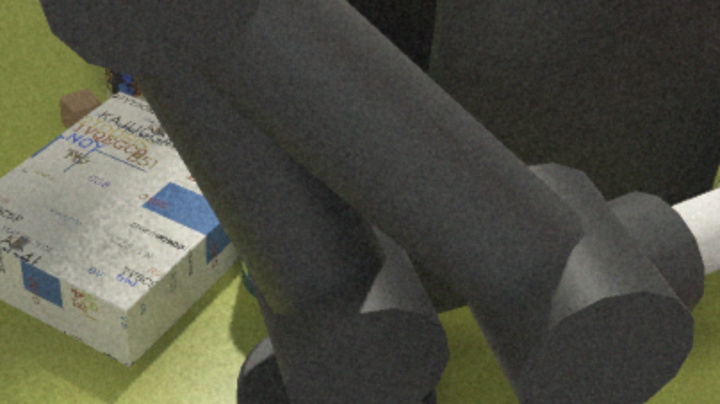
which of the box @ (x=97, y=234) and pixel (x=414, y=111) does the camera see from farther away
(1) the box @ (x=97, y=234)
(2) pixel (x=414, y=111)
(1) the box @ (x=97, y=234)

What's the camera's distance to pixel (x=63, y=77)?
(1) 110.8 centimeters
(2) 235.2 centimeters
(1) 110.8 centimeters

What's the depth of pixel (x=8, y=27) in this frame?
(1) 117.4 centimeters
(2) 230.9 centimeters
(1) 117.4 centimeters

How far away does pixel (x=18, y=77) sit from the point where this was shot?
(1) 221.8 centimeters
(2) 110.3 centimeters
(2) 110.3 centimeters

Give an estimate of the distance between the box @ (x=97, y=234) and pixel (x=102, y=234).
0.4 centimeters.

Pixel (x=688, y=307) from pixel (x=8, y=27), distance?
(1) 145.0 centimeters
(2) 77.8 centimeters
(2) 77.8 centimeters

